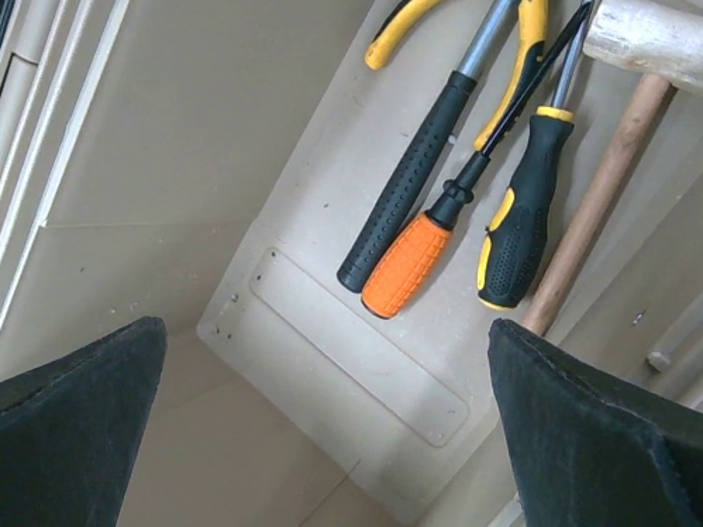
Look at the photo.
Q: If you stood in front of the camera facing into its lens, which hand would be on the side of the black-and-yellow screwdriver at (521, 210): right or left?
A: Left
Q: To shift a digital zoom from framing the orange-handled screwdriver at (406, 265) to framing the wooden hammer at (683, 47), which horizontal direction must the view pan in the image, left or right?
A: Right
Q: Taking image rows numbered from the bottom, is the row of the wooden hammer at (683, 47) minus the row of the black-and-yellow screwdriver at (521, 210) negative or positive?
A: Positive
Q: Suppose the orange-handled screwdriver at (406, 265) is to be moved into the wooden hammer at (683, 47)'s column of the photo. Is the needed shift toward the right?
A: Yes
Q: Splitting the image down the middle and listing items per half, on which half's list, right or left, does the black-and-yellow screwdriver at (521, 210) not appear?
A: Left
